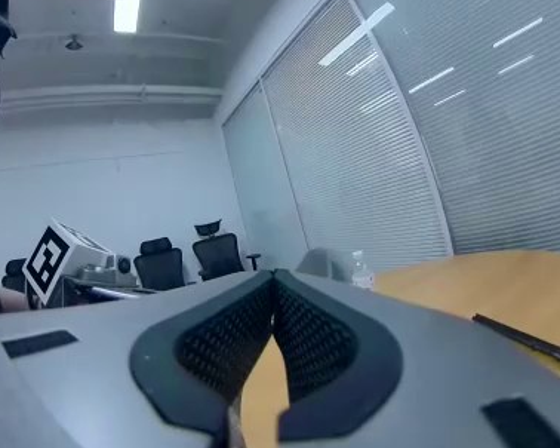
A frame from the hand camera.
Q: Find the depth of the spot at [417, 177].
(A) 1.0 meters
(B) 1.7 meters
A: (A)
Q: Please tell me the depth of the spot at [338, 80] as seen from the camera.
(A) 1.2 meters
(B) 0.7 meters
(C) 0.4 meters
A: (A)
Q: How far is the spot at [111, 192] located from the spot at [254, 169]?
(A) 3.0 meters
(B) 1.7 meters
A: (B)
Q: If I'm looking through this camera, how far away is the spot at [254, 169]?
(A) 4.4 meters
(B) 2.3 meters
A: (B)
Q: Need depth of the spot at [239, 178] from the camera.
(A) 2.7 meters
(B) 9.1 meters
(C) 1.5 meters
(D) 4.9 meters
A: (A)
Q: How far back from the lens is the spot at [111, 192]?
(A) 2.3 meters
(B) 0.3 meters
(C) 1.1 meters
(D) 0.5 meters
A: (A)
